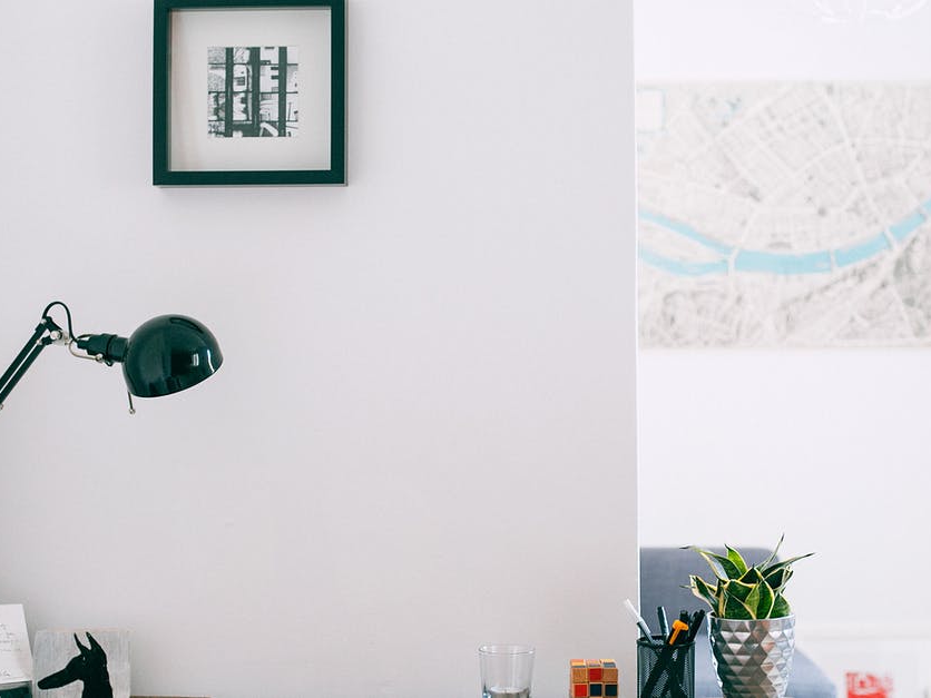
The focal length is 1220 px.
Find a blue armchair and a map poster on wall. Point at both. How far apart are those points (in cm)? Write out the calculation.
Blue armchair: pixel (677, 598), depth ≈ 270.9 cm
Map poster on wall: pixel (815, 215), depth ≈ 288.1 cm
Gap across the image ≈ 93.3 cm
Depth gap = 288.1 - 270.9 = 17.2 cm
Distance = √(gap across the image² + depth gap²) = √(93.3² + 17.2²) = 94.9 cm
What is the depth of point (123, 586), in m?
1.720
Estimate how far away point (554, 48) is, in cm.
171.7
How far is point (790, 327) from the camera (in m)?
2.877
